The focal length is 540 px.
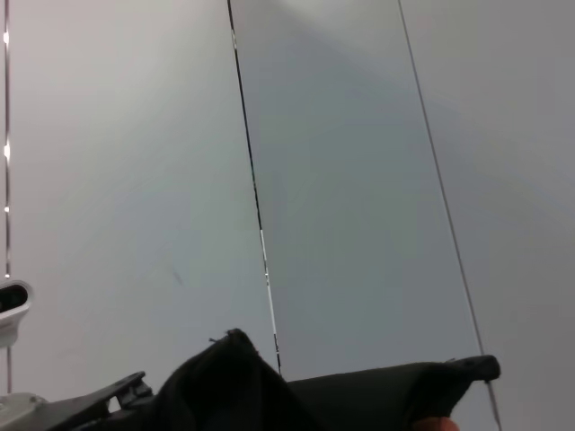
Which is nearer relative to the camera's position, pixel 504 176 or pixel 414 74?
pixel 504 176

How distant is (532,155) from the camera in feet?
1.918

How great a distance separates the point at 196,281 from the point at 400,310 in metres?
0.339

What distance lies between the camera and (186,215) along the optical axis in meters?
0.900

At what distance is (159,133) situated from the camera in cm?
92.4

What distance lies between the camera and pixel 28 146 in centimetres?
79.3

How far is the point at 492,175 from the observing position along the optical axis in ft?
2.031

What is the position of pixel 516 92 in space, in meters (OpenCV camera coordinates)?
(0.245, -0.137, 0.605)

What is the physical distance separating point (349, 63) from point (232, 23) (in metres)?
0.380

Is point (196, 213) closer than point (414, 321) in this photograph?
No

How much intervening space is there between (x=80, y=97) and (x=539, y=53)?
660mm

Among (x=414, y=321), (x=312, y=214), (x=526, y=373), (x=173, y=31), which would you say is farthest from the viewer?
(x=173, y=31)

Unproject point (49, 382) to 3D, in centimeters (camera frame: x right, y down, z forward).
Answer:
(-31.8, 21.7, 71.8)

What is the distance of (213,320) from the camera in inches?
34.28

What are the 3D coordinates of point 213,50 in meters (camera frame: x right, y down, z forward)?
(-0.154, -0.320, 1.051)

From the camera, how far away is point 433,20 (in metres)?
0.701

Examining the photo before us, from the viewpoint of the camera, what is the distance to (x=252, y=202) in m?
0.978

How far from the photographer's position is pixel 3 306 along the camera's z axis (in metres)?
0.406

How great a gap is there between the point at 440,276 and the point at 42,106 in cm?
62.5

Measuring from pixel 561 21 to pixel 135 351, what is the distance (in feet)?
2.233

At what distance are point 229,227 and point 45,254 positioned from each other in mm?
296

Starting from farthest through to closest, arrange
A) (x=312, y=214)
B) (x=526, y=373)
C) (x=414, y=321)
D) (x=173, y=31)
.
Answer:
(x=173, y=31)
(x=312, y=214)
(x=414, y=321)
(x=526, y=373)

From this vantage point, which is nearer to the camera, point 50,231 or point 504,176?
point 504,176
